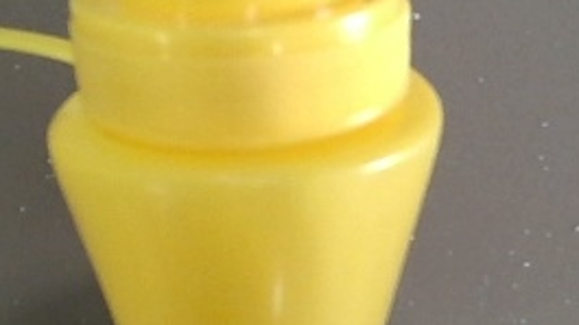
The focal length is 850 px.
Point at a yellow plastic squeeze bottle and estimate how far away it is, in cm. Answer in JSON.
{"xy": [247, 136], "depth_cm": 8.1}
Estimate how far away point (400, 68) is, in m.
0.09
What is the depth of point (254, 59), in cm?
7.9
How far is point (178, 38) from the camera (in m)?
0.08
